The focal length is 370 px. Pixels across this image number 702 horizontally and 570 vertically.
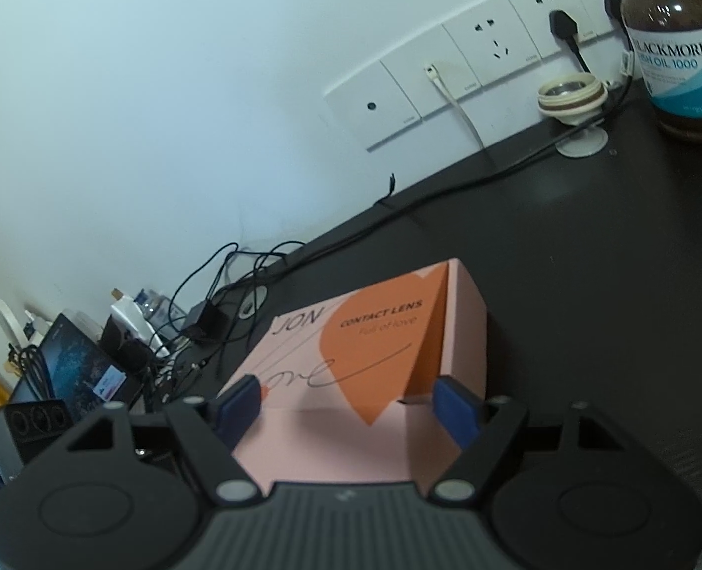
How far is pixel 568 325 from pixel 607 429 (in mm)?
156

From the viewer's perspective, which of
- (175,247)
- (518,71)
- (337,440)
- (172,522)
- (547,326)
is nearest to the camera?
(172,522)

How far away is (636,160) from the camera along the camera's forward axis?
23.7 centimetres

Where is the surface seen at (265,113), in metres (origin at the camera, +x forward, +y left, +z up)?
(0.439, 0.110, 0.225)

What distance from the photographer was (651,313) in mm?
166

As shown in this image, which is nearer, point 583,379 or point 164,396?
point 583,379

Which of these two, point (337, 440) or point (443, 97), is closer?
point (337, 440)

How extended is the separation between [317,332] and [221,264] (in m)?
0.470

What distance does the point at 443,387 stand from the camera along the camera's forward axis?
124 mm

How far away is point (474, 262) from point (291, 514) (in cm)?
27.9

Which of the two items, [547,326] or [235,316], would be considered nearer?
[547,326]

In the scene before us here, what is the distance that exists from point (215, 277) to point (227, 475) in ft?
2.099

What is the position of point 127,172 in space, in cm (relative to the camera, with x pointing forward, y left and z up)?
(52.7, 37.9, 19.5)

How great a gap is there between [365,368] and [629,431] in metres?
0.145

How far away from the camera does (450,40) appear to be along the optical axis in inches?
13.21

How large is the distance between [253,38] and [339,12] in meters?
0.111

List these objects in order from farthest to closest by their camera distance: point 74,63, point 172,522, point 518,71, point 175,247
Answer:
point 175,247 > point 74,63 > point 518,71 > point 172,522

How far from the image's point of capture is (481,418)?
0.316 ft

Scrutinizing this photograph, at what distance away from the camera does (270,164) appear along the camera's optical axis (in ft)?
1.608

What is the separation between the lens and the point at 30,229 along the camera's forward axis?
663mm

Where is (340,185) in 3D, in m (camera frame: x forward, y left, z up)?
(0.496, 0.014, 0.137)

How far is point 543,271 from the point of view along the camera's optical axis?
0.244 meters

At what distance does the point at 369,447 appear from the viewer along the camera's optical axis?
0.463 ft
